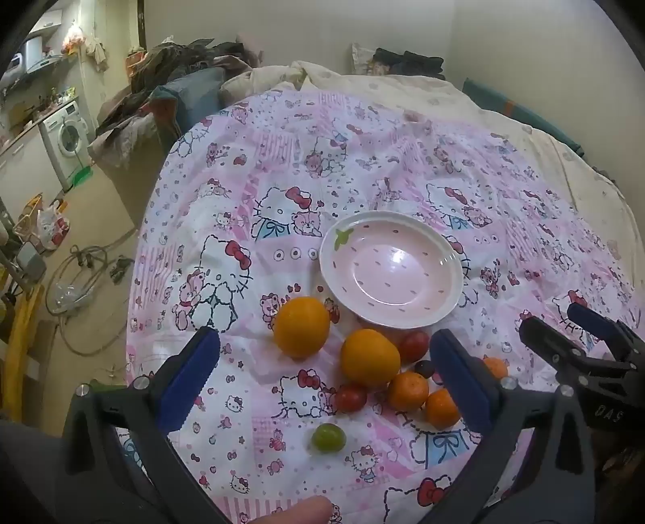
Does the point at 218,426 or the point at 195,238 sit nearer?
the point at 218,426

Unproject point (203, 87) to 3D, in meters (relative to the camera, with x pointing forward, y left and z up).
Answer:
(0.458, 0.301, 0.428)

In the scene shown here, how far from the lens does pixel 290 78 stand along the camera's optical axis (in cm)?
79.1

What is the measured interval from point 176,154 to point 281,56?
3.993 ft

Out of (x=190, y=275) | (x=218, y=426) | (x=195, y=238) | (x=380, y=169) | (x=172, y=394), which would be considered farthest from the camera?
(x=380, y=169)

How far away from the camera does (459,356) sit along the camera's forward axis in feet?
0.26

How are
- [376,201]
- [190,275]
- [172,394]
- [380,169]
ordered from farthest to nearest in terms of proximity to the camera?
[380,169]
[376,201]
[190,275]
[172,394]

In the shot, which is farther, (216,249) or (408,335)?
(216,249)

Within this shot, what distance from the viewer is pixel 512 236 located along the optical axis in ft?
1.23

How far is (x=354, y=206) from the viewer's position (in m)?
0.40

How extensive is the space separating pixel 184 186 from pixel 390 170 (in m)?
0.40

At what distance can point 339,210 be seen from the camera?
39.3 cm

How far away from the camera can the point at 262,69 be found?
72.8cm

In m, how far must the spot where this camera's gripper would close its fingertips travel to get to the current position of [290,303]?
0.12

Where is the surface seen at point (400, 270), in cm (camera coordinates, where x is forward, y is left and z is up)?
(34.1, -10.9, -1.6)

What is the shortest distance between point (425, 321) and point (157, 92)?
0.57m

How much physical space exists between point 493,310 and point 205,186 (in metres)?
0.50

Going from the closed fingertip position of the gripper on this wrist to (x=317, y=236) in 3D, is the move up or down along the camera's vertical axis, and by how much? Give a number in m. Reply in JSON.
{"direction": "up", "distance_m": 0.067}

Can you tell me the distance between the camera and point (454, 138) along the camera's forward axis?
2.057 feet

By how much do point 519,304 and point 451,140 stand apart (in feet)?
1.74

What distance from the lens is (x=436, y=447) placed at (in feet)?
0.57

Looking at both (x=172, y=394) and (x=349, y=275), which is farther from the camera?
(x=349, y=275)

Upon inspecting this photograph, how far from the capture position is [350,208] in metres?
0.40

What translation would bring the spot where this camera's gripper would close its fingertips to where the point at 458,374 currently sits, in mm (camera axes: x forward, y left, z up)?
(-55, -51, -9)

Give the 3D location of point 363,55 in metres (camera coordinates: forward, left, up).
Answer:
(1.165, -0.248, 1.289)

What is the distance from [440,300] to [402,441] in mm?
180

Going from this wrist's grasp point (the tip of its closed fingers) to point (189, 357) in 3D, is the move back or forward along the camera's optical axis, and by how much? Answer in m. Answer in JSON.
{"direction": "back", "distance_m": 0.052}
